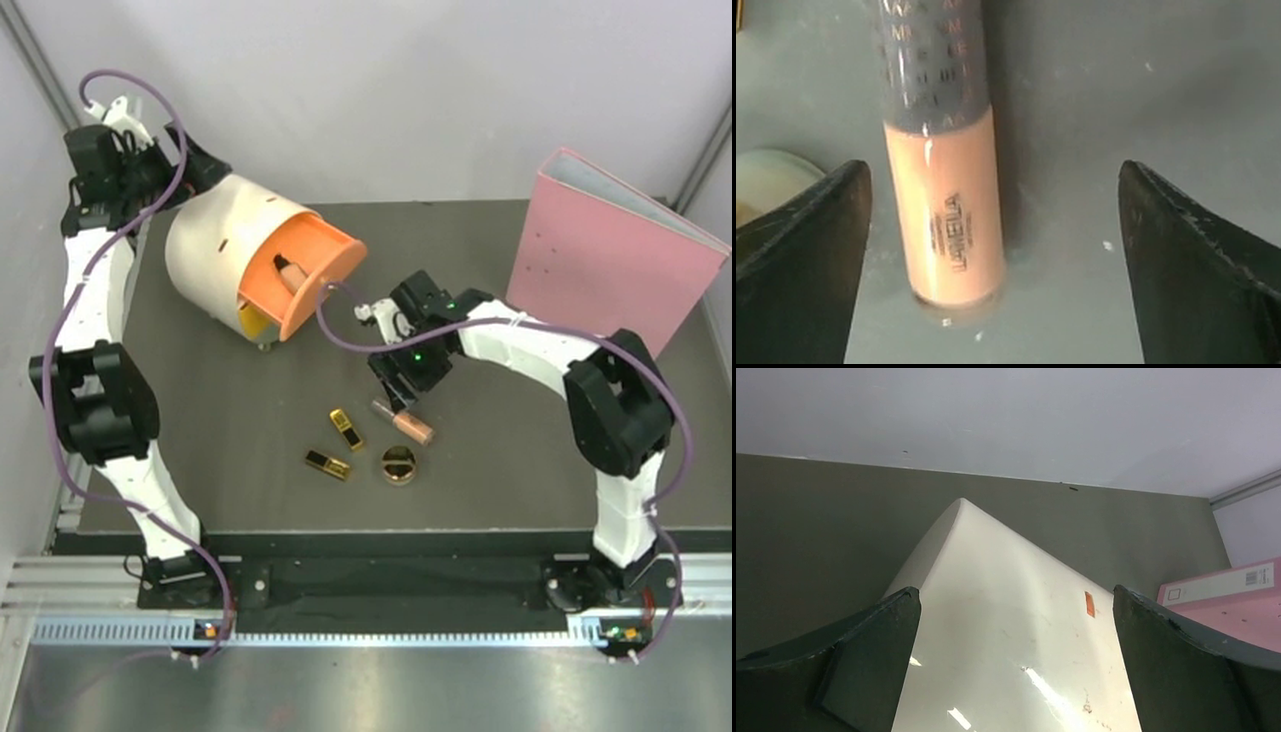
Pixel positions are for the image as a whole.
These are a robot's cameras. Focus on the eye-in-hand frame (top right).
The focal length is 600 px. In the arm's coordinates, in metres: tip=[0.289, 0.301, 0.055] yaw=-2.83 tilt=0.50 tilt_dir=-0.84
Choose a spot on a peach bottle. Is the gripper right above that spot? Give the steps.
Peach bottle: pixel (941, 135)
Going straight down, the gripper lands at: (1023, 108)
Error right in the picture ≈ -0.017 m
Error up in the picture ≈ 0.001 m
Picture right, in the arm's axes = (cos(yaw), sin(yaw)) = (cos(-2.83), sin(-2.83)) = (-0.952, -0.307)
Picture up, in the arm's axes = (-sin(yaw), cos(yaw)) = (0.307, -0.952)
Move = error right * picture right + error up * picture up = -0.017 * (-0.952, -0.307) + 0.001 * (0.307, -0.952) = (0.016, 0.004) m
New position = tip + move = (0.289, 0.301) + (0.016, 0.004) = (0.305, 0.305) m
Length of the move = sqrt(0.016^2 + 0.004^2) = 0.016 m
Lined up (within 0.02 m)? 0.016 < 0.02, so yes
